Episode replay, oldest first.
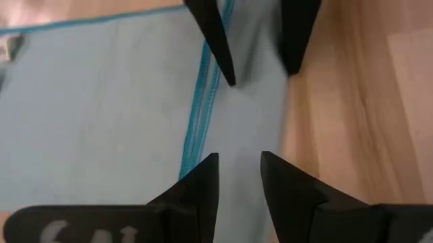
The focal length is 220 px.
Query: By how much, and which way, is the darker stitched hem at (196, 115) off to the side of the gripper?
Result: left by 0.025 metres
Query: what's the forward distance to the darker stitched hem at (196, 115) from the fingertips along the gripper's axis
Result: 0.044 metres
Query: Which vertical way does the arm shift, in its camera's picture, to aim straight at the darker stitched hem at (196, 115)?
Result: up
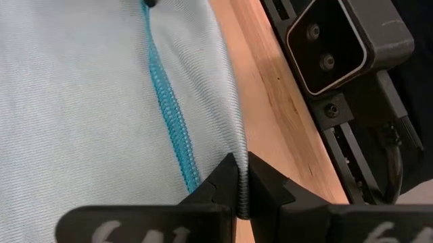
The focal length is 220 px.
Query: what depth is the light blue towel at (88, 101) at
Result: 0.125 metres
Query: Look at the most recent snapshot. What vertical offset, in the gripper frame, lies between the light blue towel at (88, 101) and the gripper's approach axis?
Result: up by 0.025 metres
